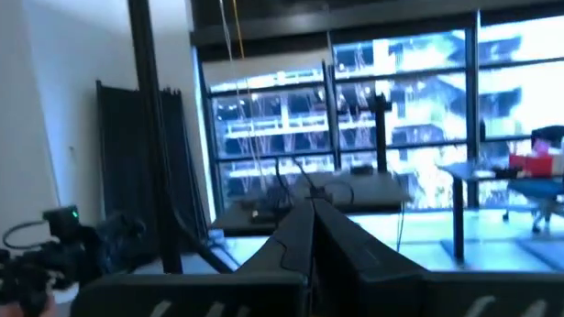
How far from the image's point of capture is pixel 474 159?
8.312 ft

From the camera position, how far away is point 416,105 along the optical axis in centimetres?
348.0

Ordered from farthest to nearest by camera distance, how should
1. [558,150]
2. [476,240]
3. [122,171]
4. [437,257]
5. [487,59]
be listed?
1. [487,59]
2. [122,171]
3. [476,240]
4. [437,257]
5. [558,150]

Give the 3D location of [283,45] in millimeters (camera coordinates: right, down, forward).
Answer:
(24, -1377, 3633)

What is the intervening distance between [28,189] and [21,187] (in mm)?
68

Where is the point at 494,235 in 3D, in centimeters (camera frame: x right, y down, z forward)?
(207.1, 74.6, 283.5)

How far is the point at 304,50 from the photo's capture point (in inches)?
141.37

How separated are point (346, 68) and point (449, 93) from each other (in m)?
1.228

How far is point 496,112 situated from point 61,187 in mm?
4555

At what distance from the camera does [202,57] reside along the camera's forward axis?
3867 mm

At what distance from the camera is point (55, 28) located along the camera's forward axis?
275.9 cm

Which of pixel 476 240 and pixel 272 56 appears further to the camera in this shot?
pixel 272 56

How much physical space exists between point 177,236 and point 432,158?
11.462 ft

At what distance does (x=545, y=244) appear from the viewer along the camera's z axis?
2.565 meters

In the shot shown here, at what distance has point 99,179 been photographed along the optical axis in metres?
3.034

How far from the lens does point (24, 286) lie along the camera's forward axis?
585 millimetres

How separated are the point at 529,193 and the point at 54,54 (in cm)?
482.0

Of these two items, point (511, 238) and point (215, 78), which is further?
point (215, 78)

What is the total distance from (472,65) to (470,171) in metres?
1.736

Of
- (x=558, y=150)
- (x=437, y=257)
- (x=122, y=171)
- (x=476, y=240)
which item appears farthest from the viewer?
(x=122, y=171)

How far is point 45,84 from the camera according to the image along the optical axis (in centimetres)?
263.8

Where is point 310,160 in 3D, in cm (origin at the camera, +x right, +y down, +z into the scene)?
(35.9, 3.0, 375.2)

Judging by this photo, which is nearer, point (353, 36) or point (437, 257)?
point (437, 257)
